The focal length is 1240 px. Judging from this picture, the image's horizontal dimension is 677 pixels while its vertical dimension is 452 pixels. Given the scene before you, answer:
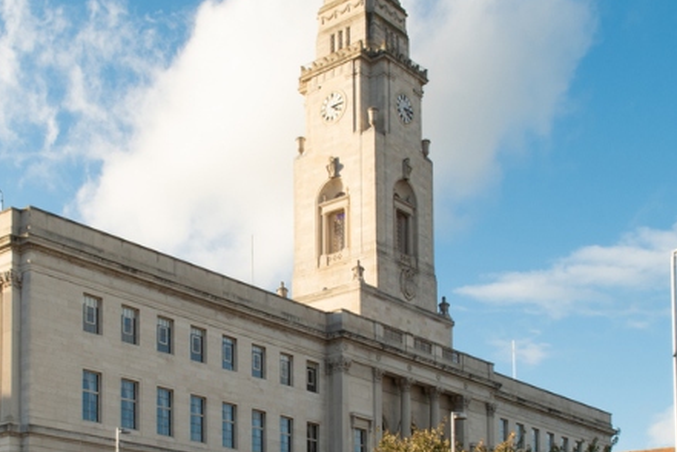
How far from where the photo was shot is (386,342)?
3059 inches

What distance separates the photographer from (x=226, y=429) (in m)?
66.2

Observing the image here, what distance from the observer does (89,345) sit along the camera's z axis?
5856cm

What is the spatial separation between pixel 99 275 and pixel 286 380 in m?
15.9

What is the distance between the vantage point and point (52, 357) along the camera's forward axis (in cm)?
5631

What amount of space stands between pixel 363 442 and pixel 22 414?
26036mm

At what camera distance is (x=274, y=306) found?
71024mm

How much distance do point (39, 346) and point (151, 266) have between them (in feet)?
29.5

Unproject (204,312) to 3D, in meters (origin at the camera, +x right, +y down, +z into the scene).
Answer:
(-7.14, 4.64, 65.94)

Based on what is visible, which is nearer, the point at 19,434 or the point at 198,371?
the point at 19,434

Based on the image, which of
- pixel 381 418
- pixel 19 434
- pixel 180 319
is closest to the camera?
pixel 19 434

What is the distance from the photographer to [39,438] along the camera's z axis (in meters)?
54.7

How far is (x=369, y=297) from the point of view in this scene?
263 feet

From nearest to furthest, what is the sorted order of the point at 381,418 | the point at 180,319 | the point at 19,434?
the point at 19,434
the point at 180,319
the point at 381,418

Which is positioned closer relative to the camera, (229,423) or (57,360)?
(57,360)

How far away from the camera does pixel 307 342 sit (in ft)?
240

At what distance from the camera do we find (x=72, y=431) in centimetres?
5638

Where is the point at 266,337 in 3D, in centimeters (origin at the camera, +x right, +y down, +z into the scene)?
(-409, 632, 7015)

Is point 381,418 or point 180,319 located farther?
point 381,418

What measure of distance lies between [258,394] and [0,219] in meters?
18.7

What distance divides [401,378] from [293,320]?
416 inches

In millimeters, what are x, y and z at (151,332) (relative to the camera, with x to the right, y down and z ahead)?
(-9465, 5391, 62114)

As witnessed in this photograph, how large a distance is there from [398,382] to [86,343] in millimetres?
26545
